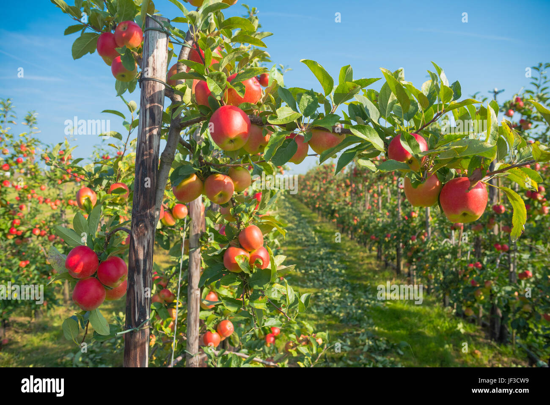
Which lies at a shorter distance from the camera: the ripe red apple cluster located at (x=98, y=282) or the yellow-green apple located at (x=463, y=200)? yellow-green apple
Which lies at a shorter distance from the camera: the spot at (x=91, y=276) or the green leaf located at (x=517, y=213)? green leaf located at (x=517, y=213)
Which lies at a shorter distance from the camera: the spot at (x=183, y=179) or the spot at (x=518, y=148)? spot at (x=518, y=148)
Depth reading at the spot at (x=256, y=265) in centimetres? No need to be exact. 86
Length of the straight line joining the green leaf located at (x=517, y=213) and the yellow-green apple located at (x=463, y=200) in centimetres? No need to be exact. 10
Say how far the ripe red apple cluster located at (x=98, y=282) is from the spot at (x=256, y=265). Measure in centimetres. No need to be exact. 34
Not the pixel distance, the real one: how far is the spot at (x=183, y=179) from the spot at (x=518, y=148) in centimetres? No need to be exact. 67
